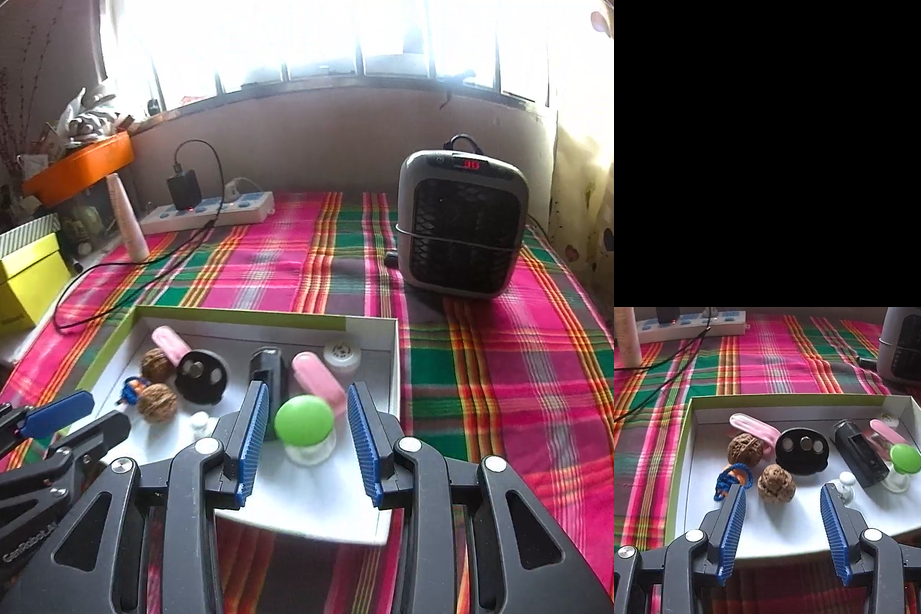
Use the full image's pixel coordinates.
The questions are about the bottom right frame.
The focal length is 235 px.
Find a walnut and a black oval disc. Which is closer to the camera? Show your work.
Walnut: pixel (776, 483), depth: about 16.0 cm
Black oval disc: pixel (802, 450), depth: about 19.7 cm
Depths: 16.0 < 19.7
Answer: walnut
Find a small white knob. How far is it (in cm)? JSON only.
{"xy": [846, 481], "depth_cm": 16.1}
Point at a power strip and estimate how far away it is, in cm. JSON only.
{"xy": [691, 326], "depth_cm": 37.0}
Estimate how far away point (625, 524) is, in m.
0.149
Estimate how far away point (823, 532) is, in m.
0.164
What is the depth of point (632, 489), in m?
0.173
